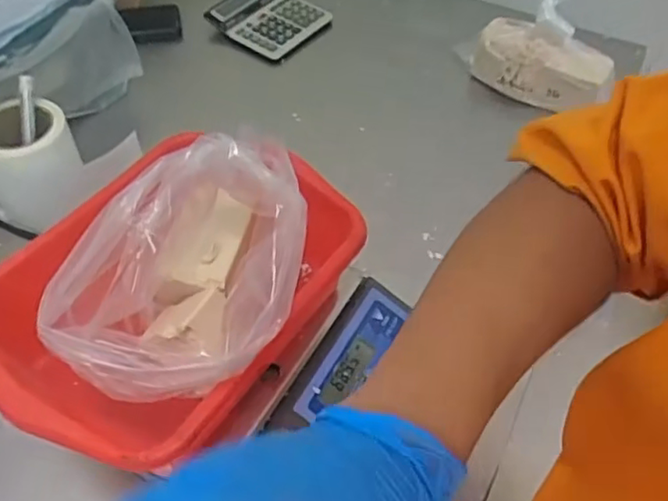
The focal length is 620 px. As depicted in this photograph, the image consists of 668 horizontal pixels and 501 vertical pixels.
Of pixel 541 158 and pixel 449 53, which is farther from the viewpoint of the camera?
pixel 449 53

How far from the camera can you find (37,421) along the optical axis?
0.40m

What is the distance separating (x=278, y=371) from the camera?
1.760ft

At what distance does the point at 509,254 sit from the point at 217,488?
7.34 inches

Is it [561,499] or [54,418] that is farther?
[54,418]

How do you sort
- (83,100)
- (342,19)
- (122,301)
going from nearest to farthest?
(122,301) < (83,100) < (342,19)

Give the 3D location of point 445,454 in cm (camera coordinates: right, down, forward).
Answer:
(4.6, 8.4, 25.5)

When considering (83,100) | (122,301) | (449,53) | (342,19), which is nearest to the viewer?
(122,301)

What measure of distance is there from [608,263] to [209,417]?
265mm

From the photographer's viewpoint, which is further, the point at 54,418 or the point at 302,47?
the point at 302,47

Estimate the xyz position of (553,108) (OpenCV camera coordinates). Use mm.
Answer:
(323, -208, 908)

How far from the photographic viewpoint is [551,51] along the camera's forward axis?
2.875 ft

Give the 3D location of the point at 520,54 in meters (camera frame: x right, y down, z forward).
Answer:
(0.275, -0.289, 0.907)

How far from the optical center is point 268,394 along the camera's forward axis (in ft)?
1.70

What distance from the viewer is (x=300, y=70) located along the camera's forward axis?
3.104ft

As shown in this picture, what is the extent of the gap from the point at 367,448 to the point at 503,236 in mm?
144

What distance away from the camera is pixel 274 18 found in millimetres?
1010

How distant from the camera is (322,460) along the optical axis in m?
0.24

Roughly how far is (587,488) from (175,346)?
305 mm

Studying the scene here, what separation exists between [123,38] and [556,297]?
0.75 m

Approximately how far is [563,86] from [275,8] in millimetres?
474

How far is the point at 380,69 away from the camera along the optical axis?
88.4 cm

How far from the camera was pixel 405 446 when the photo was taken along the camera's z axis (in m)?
0.25
